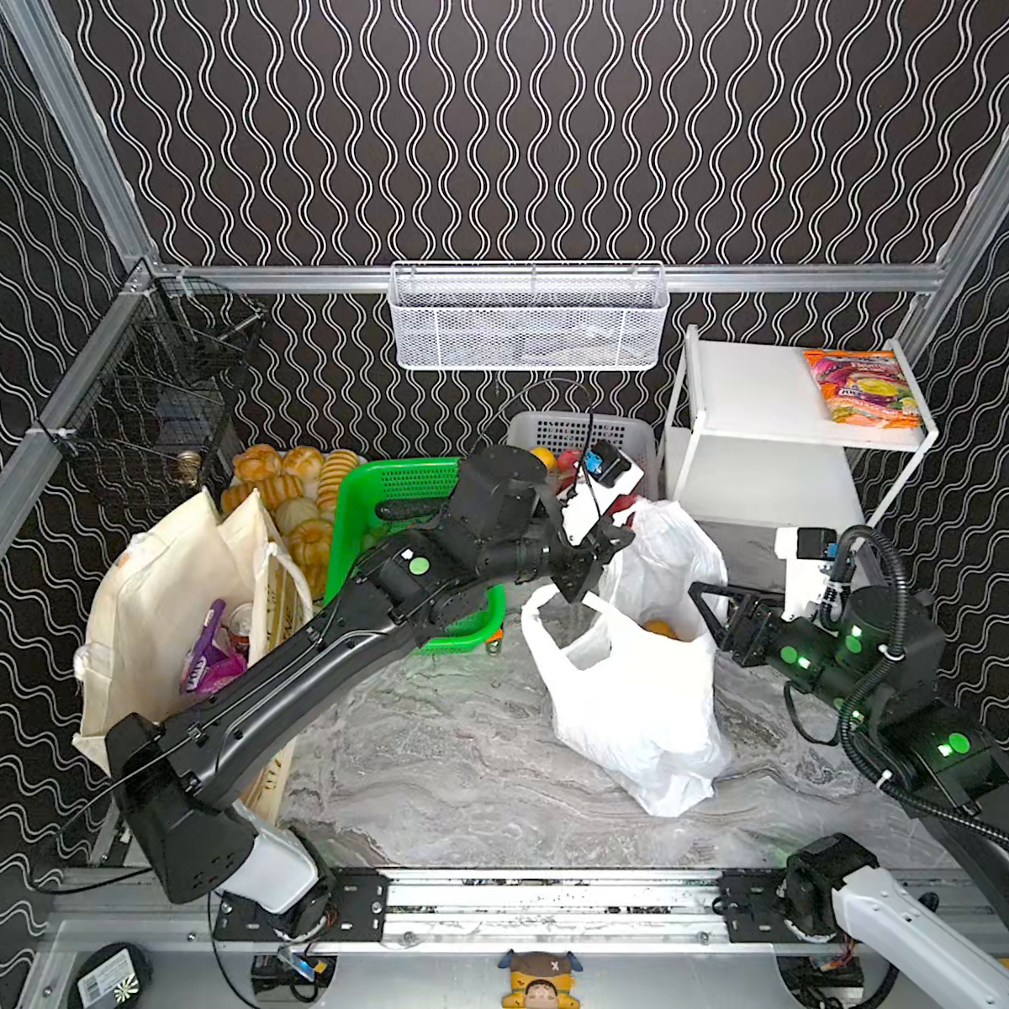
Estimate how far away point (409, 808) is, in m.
0.834
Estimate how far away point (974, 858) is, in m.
0.464
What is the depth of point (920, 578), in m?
1.024
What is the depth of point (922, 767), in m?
0.472
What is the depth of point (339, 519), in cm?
103.7
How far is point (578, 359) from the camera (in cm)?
92.3
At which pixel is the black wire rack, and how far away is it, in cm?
(150, 413), 94.1 cm
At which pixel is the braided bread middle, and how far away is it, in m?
(299, 485), 1.164 m
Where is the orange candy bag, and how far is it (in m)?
(859, 388), 0.812 m
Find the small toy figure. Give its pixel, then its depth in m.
(540, 979), 0.693 m
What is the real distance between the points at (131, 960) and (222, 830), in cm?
46.1
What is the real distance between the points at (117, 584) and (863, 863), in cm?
87.6
